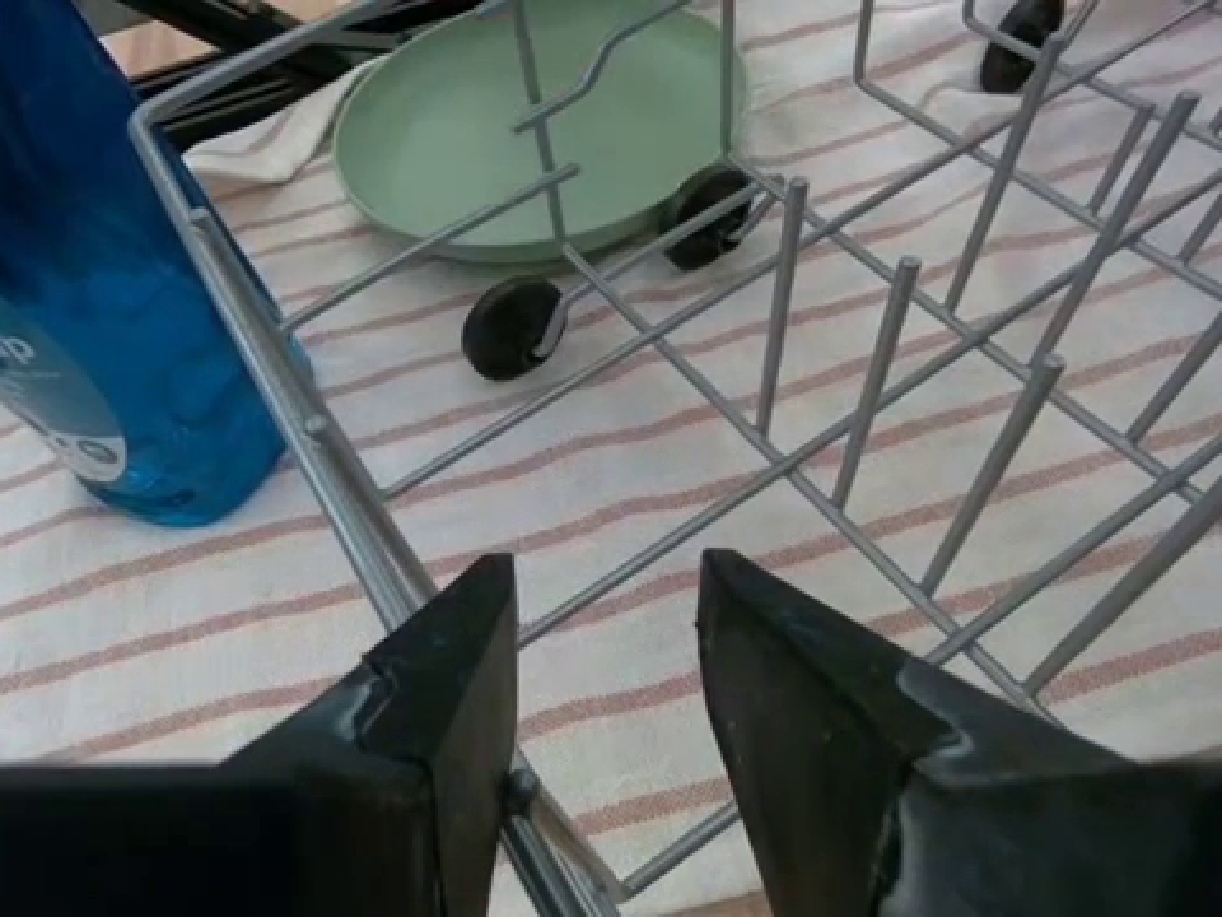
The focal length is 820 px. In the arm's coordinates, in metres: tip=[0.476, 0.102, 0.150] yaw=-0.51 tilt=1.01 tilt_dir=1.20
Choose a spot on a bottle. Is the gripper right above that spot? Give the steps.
Bottle: at (26, 258)
Going straight down, the gripper lands at: (682, 830)
Offset right in the picture ≈ -0.160 m
Offset up in the picture ≈ 0.126 m
Picture right, in the arm's axes = (cos(yaw), sin(yaw)) = (cos(-0.51), sin(-0.51)) = (0.873, -0.488)
Picture up, in the arm's axes = (-sin(yaw), cos(yaw)) = (0.488, 0.873)
Move = offset right · picture right + offset up · picture up = -0.160 · (0.873, -0.488) + 0.126 · (0.488, 0.873) = (-0.078, 0.188) m
New position = tip + move = (0.476, 0.102) + (-0.078, 0.188) = (0.398, 0.290) m
Distance to move = √((-0.078)² + 0.188²) = 0.204 m
Lined up (within 0.02 m)? 0.204 ≥ 0.02, so no
